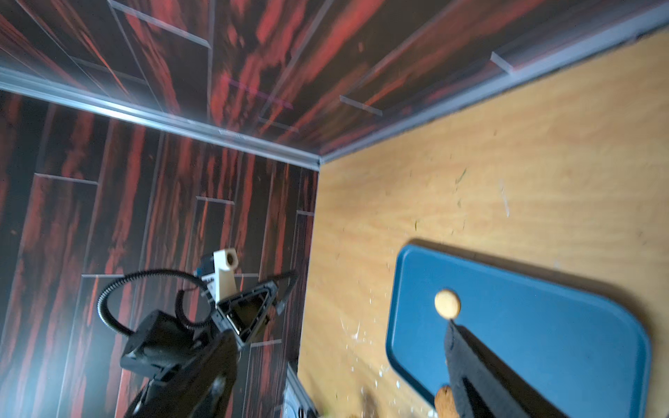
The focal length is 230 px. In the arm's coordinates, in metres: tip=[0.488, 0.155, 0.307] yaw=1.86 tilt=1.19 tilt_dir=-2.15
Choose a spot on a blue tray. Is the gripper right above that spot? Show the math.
Blue tray: at (575, 344)
Going straight down, the gripper lands at: (582, 313)
Error right in the picture ≈ -0.013 m
Error up in the picture ≈ -0.029 m
Picture right, in the arm's axes = (cos(yaw), sin(yaw)) = (cos(1.86), sin(1.86)) = (-0.285, 0.958)
Picture up, in the arm's axes = (-sin(yaw), cos(yaw)) = (-0.958, -0.285)
Move = error right · picture right + error up · picture up = -0.013 · (-0.285, 0.958) + (-0.029) · (-0.958, -0.285) = (0.031, -0.004) m
Target = tip + move = (0.488, 0.155) + (0.031, -0.004) = (0.519, 0.151) m
Length of the move = √(0.031² + (-0.004)²) = 0.031 m
Lined up (within 0.02 m)? 0.031 ≥ 0.02, so no
